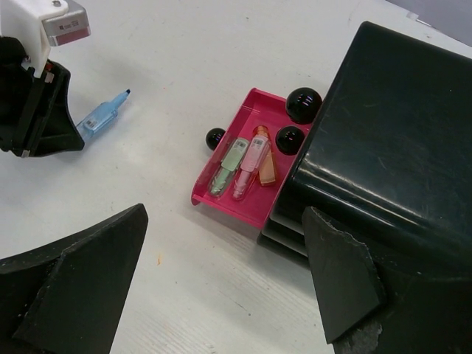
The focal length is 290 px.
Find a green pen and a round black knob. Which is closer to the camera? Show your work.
Green pen: pixel (233, 158), depth ~ 36.1 cm
Round black knob: pixel (304, 101), depth ~ 22.9 cm
Compare the depths: 22.9 < 36.1
Answer: round black knob
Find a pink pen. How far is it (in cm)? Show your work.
Pixel: (259, 147)
Edge pixels: (236, 199), (264, 136)
Apparent size = sqrt((264 - 236)**2 + (199 - 136)**2) = 69 px
True size ~ 8.3 cm
Depth = focal length * true size / apparent size = 290 * 8.3 / 69 = 34.9 cm
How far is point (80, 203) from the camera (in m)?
0.360
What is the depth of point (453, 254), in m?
0.167
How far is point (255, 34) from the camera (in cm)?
47.1
